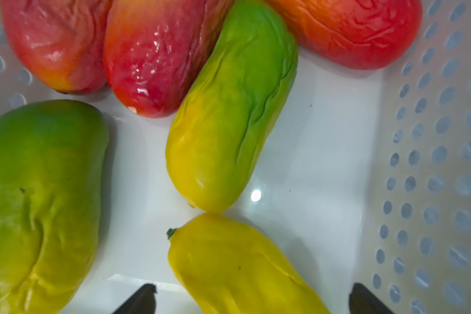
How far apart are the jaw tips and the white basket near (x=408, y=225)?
The fingertips are 9.1 cm from the white basket near (x=408, y=225).
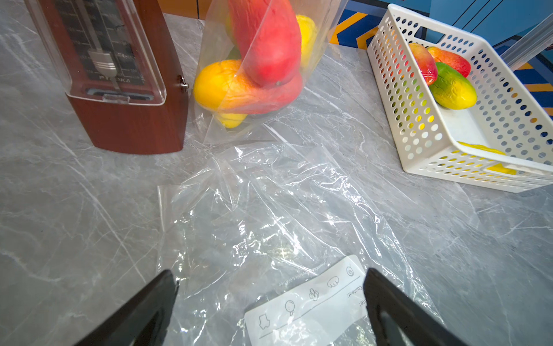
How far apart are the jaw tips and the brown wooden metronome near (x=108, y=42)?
The fingertips are 19.0 cm from the brown wooden metronome near (x=108, y=42).
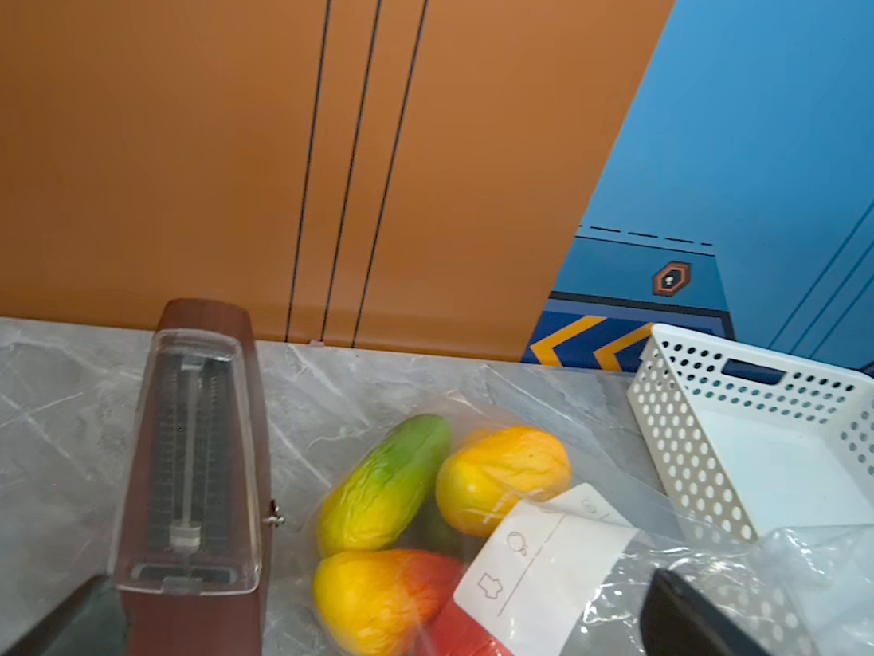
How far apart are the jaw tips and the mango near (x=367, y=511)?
The fingertips are 26.1 cm from the mango near (x=367, y=511).
